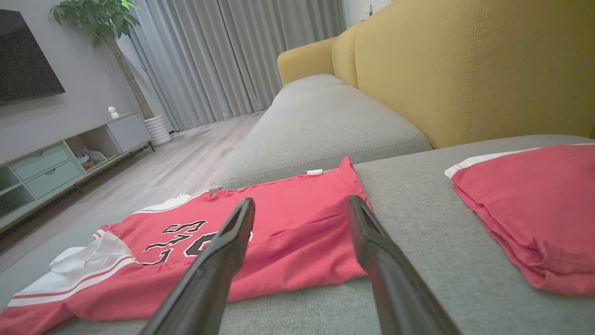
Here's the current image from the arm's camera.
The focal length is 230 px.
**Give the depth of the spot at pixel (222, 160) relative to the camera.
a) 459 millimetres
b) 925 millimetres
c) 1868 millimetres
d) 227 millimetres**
c) 1868 millimetres

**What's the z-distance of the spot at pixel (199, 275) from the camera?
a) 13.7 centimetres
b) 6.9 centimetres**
b) 6.9 centimetres

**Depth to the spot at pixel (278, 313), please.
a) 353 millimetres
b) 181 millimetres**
b) 181 millimetres

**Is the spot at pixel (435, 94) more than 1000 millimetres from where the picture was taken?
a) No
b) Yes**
a) No

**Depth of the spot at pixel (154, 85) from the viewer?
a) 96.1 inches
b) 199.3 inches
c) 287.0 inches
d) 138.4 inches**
d) 138.4 inches

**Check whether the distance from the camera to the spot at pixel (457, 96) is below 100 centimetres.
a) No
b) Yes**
b) Yes

